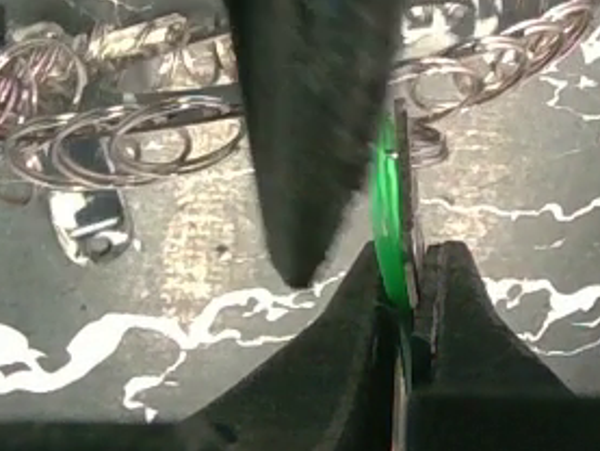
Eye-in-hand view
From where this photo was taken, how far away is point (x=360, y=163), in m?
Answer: Point (x=360, y=163) sits about 0.081m away.
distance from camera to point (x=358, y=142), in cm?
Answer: Around 7.9cm.
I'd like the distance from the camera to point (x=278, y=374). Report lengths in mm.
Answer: About 95mm.
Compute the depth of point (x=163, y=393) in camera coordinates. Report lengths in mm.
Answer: Point (x=163, y=393) sits about 320mm away.
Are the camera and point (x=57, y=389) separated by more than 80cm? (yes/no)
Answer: No
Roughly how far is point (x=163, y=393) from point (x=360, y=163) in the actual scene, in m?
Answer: 0.251m or so.
